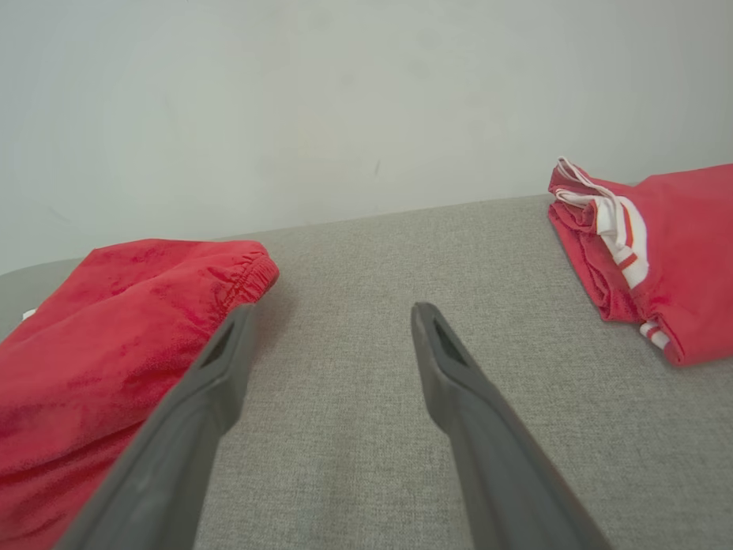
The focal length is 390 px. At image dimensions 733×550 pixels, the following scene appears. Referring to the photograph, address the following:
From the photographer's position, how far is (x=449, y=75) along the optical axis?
0.429 m

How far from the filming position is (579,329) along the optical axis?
196 millimetres

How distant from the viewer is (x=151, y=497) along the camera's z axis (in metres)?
0.057

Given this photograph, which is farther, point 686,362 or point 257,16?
point 257,16

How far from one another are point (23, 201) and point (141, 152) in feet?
0.903

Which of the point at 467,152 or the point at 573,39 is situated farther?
the point at 467,152

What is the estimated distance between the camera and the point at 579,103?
1.399 ft

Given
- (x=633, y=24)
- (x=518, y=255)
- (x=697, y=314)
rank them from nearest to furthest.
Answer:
(x=697, y=314) → (x=518, y=255) → (x=633, y=24)

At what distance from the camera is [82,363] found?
0.162 m

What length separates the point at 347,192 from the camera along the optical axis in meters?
0.520

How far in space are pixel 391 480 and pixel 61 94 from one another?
645mm

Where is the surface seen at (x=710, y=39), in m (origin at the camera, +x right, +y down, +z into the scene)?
(0.339, -0.232, 0.378)

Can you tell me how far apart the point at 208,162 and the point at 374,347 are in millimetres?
430

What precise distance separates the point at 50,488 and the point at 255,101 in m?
0.444

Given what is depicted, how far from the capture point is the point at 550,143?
1.484ft

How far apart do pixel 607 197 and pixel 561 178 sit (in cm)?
6.8

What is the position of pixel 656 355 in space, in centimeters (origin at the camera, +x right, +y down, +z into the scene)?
(12.9, 3.6, 17.6)

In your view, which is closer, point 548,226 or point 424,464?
point 424,464

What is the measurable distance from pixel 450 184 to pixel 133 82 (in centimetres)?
43.0

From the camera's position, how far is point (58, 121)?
1.713ft

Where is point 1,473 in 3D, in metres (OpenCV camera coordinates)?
(-0.144, 0.079, 0.140)

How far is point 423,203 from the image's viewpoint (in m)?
0.514

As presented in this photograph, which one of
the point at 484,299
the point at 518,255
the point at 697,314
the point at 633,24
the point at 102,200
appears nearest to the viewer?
the point at 697,314
